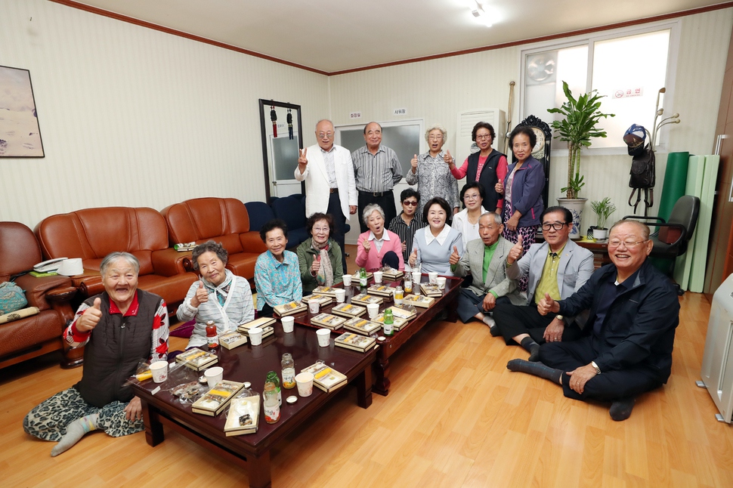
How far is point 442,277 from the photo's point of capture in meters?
2.92

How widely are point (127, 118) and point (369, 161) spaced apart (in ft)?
8.11

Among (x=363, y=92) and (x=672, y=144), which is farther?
(x=363, y=92)

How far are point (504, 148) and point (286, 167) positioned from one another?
307 centimetres

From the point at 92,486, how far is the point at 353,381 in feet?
4.16

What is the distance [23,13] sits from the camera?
3.06 m

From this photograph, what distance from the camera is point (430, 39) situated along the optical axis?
15.2 feet

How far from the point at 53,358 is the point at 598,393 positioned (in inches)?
144

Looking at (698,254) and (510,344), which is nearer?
(510,344)

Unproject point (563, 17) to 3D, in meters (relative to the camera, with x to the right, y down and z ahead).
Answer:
(2.11, -2.42, 4.04)

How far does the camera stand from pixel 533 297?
9.49ft

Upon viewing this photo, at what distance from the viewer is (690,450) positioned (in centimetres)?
171

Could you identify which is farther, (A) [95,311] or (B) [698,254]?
(B) [698,254]

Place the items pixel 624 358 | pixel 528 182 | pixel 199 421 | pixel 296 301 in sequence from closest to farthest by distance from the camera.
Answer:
pixel 199 421 → pixel 624 358 → pixel 296 301 → pixel 528 182

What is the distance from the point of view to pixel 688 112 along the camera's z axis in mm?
4086

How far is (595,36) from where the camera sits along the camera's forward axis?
174 inches

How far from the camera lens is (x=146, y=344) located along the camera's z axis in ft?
6.35

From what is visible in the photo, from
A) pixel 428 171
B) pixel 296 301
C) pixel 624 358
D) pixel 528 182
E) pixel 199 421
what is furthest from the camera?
pixel 428 171

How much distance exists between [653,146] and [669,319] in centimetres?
326

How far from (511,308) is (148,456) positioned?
240 centimetres

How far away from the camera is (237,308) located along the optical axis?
2340mm

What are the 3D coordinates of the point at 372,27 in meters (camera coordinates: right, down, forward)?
(0.06, -2.39, 4.17)

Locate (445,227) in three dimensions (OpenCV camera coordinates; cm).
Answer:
(70, -15, 334)
